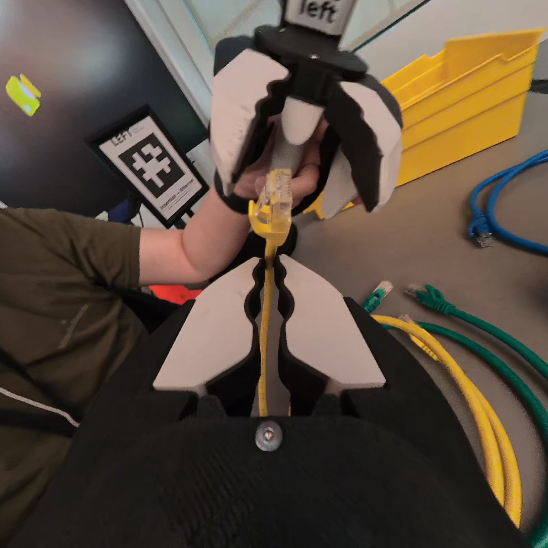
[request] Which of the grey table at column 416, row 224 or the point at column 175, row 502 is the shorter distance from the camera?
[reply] The point at column 175, row 502, it seems.
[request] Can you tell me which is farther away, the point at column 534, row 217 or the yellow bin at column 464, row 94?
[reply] The yellow bin at column 464, row 94 sits farther back.
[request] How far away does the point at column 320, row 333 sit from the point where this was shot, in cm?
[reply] About 8 cm from the camera.
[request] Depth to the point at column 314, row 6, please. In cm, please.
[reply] It's about 15 cm away.
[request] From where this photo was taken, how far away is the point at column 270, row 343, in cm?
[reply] The point at column 270, row 343 sits about 27 cm away.
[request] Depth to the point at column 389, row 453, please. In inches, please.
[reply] Maybe 2 in.
